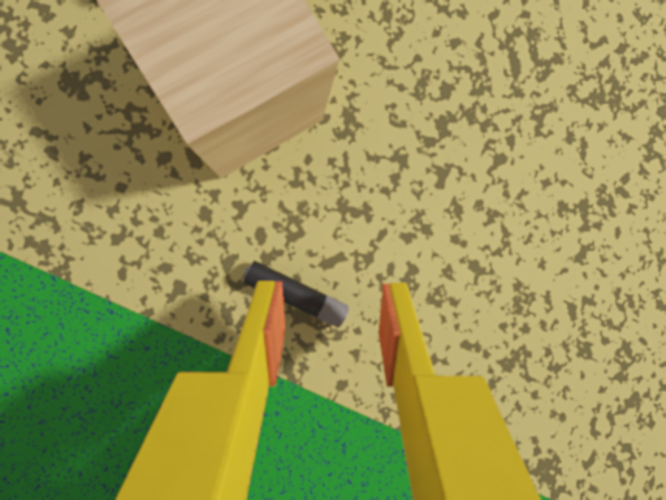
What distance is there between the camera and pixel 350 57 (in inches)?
6.01

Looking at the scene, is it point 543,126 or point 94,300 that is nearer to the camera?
point 94,300

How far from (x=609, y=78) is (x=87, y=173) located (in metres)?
0.238

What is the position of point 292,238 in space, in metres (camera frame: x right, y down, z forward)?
(-0.018, -0.005, 0.150)

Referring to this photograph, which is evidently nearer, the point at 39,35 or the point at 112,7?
the point at 112,7

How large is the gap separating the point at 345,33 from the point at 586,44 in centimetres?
11.6

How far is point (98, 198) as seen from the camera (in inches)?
5.52

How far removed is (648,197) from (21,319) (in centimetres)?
28.4

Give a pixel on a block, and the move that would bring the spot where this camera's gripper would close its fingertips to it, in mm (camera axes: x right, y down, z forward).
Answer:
(230,70), offset (-28, -71, -28)

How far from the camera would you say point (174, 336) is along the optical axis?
0.475 ft

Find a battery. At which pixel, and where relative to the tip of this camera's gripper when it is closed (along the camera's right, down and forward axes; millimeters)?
(299, 294), offset (-13, -3, 15)

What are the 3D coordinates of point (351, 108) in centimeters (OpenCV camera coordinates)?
(0.8, -6.1, 15.3)

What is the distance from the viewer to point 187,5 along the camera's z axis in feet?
0.316

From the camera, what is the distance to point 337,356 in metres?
0.153

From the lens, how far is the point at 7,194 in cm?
13.6

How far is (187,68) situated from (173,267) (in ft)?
0.258

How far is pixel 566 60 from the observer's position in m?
0.166

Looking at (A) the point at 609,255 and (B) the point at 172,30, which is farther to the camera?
(A) the point at 609,255

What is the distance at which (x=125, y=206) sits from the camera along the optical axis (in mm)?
142
